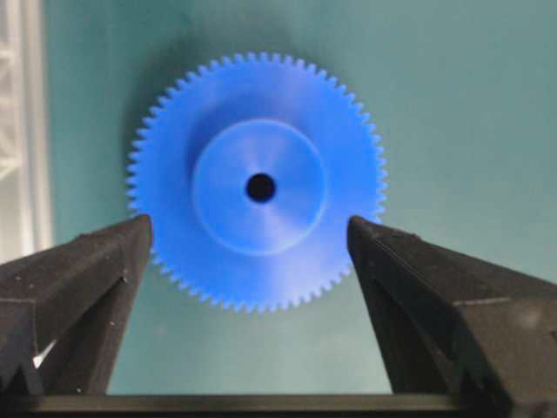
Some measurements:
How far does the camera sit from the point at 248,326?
22.0 centimeters
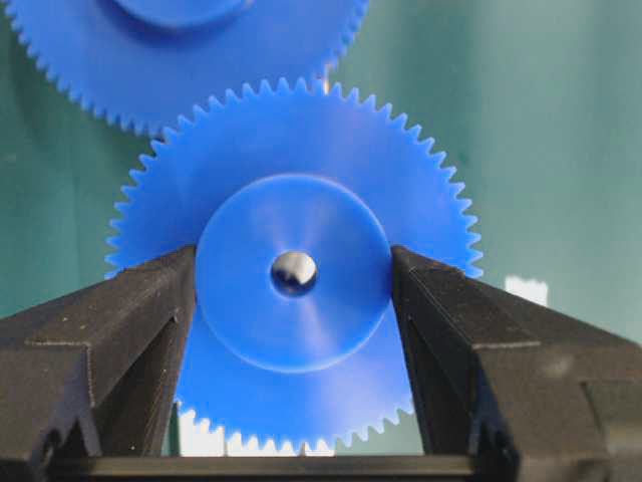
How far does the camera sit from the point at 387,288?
15.2 centimeters
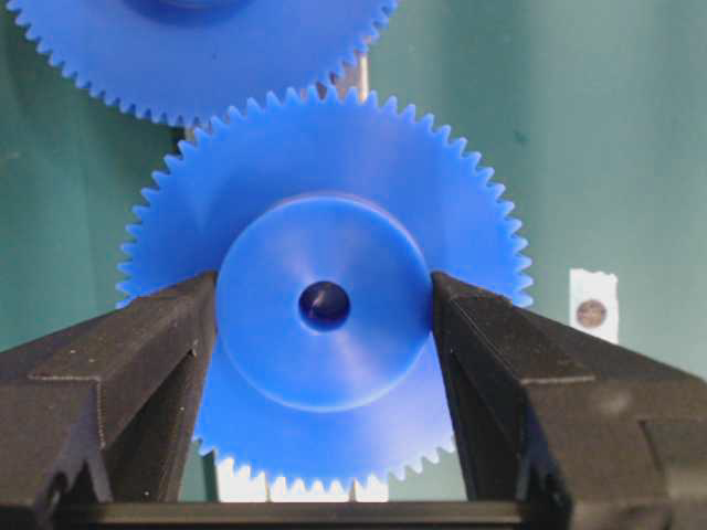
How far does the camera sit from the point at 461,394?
13.3 centimeters
